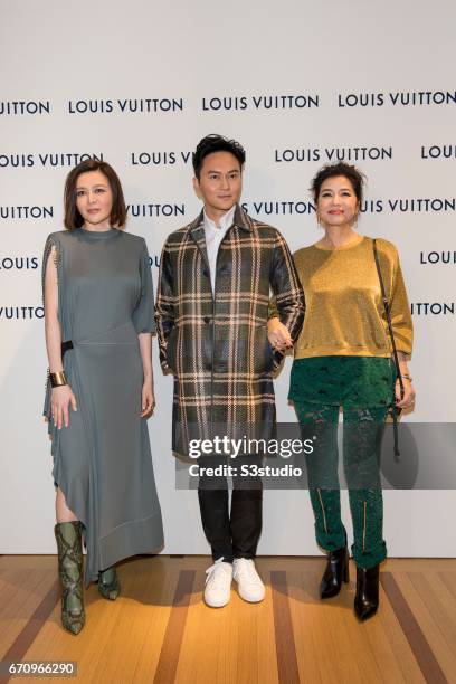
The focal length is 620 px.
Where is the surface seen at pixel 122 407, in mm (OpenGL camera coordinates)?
(-432, -268, -2533)

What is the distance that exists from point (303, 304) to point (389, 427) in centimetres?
92

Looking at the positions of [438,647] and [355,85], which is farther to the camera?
[355,85]

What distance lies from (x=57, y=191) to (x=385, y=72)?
5.45 feet

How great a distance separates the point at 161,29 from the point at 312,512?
2.45 metres

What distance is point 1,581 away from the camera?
286 cm

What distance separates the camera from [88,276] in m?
2.45

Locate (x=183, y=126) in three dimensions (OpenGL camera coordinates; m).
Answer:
(-0.21, 1.03, -2.95)

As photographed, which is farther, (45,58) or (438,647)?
(45,58)

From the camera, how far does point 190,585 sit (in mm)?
2781

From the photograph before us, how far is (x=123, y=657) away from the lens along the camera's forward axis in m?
2.20

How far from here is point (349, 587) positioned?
2.72 m

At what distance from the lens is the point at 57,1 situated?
2928 millimetres

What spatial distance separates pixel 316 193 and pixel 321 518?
1377mm

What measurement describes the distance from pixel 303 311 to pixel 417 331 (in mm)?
812

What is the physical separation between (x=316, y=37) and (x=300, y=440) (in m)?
1.92

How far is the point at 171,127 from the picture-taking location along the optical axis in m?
2.96

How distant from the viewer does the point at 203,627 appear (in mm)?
2396

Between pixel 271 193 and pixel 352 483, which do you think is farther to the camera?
pixel 271 193

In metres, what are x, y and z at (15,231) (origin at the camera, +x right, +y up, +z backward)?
(-1.05, 0.54, -3.04)

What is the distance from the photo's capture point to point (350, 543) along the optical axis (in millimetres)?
3049
